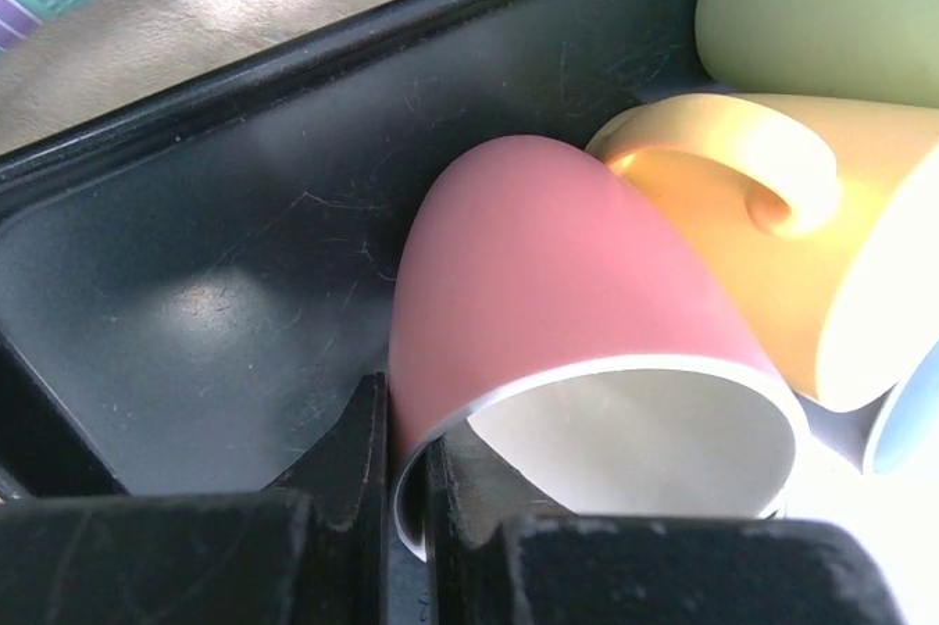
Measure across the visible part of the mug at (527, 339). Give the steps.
Actual size ≈ 6.9 cm
Edge pixels: (389, 356), (739, 314)
Size in pixels = √((739 − 389)² + (356 − 314)²) = 353 px
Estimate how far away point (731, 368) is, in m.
0.10
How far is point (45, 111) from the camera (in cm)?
13.4
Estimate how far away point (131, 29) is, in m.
0.14
